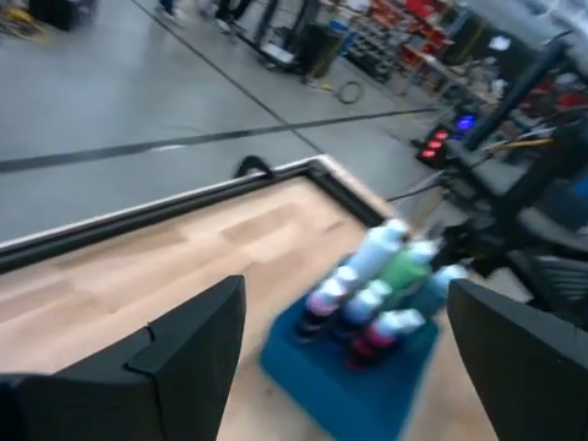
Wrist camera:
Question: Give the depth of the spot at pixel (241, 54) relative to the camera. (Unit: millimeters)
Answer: 3975 millimeters

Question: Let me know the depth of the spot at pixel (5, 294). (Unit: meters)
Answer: 0.393 meters

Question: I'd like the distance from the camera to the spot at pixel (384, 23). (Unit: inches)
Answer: 174.0 inches

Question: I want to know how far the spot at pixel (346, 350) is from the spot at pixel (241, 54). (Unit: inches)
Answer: 155.2 inches

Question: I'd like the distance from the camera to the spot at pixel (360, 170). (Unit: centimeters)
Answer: 327.0 centimeters

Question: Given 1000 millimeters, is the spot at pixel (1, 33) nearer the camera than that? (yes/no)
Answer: No

